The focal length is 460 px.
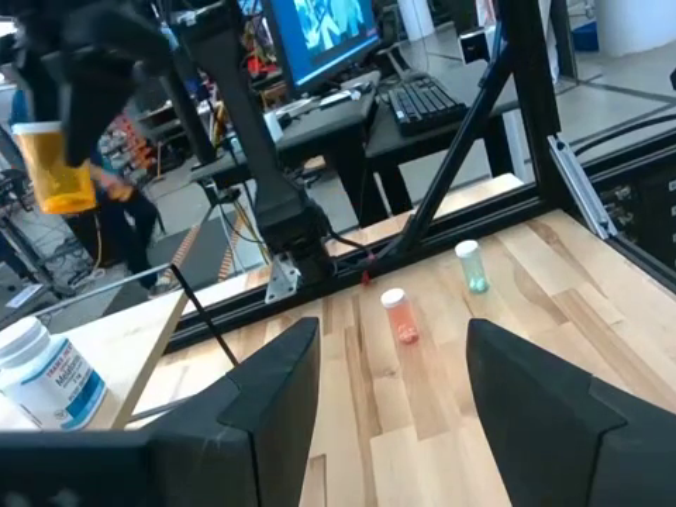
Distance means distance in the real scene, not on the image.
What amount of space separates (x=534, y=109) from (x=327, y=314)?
14.83 inches

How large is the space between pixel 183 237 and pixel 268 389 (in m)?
3.877

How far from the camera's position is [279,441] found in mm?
70

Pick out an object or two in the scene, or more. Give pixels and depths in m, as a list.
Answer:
- orange bottle (58,166): 0.339 m

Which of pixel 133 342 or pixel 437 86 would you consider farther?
pixel 437 86

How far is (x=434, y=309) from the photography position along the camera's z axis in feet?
1.783

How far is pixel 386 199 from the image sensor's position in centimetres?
109.9

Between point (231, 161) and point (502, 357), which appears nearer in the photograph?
point (502, 357)

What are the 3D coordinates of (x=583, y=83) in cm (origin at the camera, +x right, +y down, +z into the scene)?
(198.2, -136.9, 359.8)

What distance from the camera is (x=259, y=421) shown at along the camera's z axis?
0.202ft

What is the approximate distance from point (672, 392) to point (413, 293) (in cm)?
30.3

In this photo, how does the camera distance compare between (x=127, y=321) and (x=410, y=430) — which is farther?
(x=127, y=321)

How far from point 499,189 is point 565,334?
36.1 centimetres

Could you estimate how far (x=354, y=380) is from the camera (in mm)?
492

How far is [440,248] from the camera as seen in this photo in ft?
2.118

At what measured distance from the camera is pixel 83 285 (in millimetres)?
3743

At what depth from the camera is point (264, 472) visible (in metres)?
0.064

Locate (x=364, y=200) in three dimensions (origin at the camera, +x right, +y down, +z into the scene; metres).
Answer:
(0.062, -0.123, 1.067)
